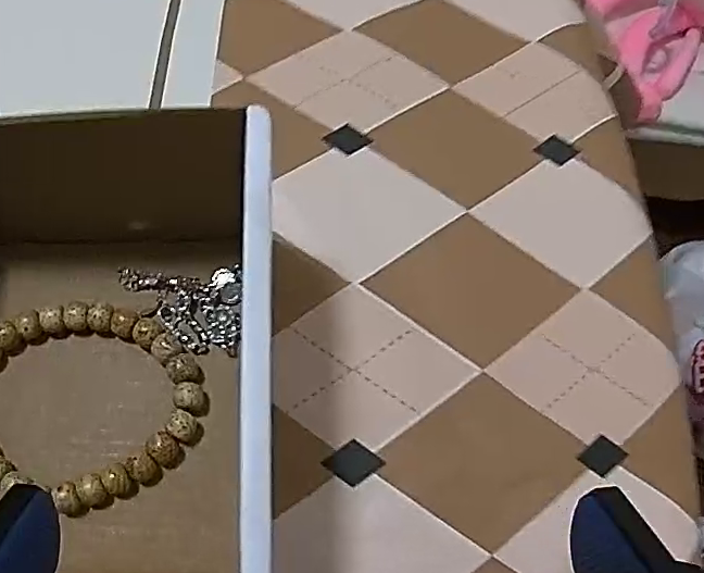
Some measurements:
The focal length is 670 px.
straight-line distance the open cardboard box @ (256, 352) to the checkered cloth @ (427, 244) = 0.111 m
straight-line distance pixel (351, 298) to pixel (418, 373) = 0.034 m
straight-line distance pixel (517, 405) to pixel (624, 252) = 0.077 m
